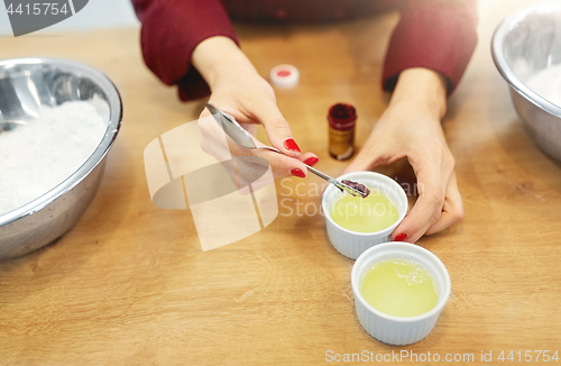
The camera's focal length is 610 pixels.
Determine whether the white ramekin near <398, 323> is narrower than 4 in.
yes
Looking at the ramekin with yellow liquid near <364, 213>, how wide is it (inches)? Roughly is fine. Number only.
3
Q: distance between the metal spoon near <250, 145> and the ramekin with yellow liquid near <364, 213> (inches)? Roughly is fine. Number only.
4
